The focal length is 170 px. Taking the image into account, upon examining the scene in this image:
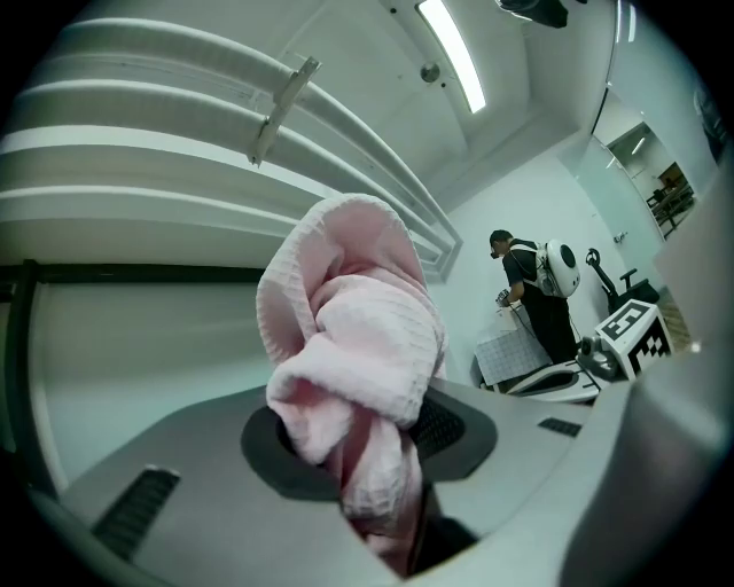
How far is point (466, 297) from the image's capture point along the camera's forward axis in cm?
220.2

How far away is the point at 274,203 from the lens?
0.752 metres

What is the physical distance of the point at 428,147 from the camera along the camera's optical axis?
200.0cm

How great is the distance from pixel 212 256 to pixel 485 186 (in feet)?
10.586

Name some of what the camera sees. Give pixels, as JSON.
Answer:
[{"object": "person", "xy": [539, 298]}]

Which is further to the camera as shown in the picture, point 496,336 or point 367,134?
point 496,336

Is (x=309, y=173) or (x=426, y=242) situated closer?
(x=309, y=173)

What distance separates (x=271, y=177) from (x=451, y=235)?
198.7 centimetres

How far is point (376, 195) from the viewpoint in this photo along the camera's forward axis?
95.8 centimetres

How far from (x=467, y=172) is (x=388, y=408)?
3432mm

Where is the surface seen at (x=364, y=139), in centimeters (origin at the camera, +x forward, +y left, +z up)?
(59.6, 1.0, 63.0)

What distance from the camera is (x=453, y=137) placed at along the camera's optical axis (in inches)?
72.95

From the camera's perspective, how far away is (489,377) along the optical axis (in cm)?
148.3

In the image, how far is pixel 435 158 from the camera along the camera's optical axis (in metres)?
2.236

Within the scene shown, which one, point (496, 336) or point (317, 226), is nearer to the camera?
point (317, 226)

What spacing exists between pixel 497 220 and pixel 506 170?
874 mm

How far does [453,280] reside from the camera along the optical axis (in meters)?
2.368

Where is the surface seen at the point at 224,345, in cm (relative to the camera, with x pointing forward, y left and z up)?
(62.7, 63.6, -25.6)
